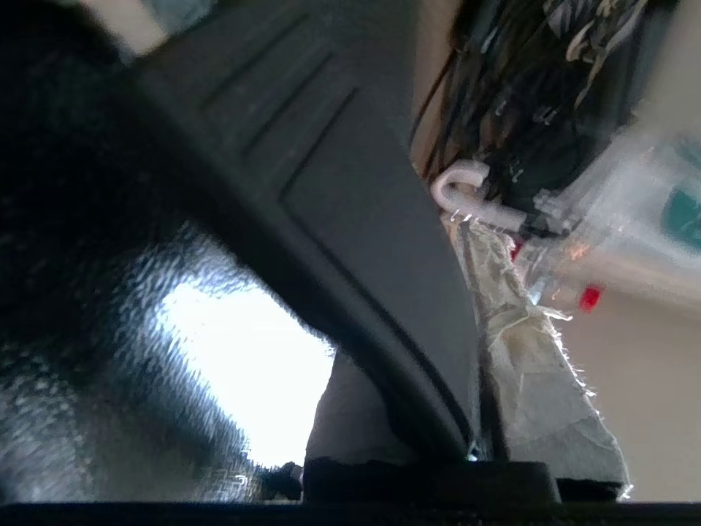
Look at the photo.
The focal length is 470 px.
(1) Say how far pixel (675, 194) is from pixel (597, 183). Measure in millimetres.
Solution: 80 mm.
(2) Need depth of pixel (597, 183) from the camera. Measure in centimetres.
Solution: 47.6 cm.
